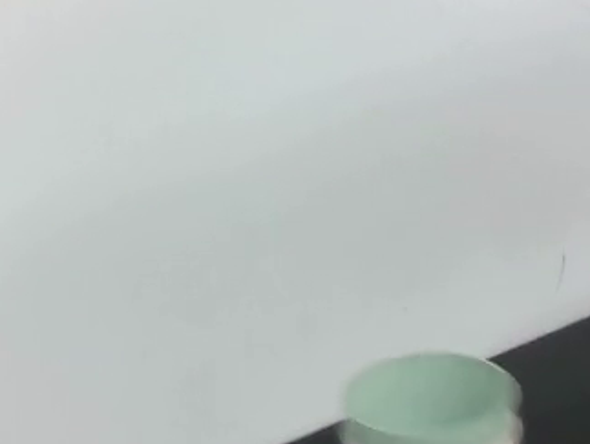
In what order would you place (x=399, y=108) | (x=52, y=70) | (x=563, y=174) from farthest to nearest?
(x=563, y=174)
(x=399, y=108)
(x=52, y=70)

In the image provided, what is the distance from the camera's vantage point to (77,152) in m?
0.615

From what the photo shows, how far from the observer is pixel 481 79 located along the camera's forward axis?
71.7 centimetres

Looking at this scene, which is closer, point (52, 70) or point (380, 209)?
point (52, 70)

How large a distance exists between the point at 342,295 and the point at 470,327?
0.108 m

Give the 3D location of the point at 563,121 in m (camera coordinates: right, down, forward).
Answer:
(0.175, -0.066, 0.756)

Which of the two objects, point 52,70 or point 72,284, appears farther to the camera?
point 72,284

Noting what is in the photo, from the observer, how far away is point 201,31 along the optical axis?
624 millimetres

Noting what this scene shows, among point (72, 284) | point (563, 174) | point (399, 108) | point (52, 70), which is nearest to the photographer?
point (52, 70)

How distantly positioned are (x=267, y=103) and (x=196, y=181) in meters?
0.062

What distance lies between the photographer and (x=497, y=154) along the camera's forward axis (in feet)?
2.433

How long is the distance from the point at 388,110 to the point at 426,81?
0.030 metres

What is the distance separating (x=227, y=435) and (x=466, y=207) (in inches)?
8.55

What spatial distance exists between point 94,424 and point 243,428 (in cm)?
10.4

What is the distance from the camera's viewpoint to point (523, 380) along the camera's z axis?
2.471 ft

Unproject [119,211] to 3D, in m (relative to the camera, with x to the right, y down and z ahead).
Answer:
(-0.101, -0.007, 0.638)

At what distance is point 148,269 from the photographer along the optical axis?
65.9cm

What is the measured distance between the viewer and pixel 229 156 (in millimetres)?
657

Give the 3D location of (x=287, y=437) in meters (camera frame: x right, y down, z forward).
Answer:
(-0.005, 0.145, 0.745)

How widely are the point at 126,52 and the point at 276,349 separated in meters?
0.223

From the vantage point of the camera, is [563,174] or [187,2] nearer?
[187,2]

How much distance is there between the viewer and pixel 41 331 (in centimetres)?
64.2

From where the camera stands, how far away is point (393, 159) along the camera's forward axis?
70.8 cm
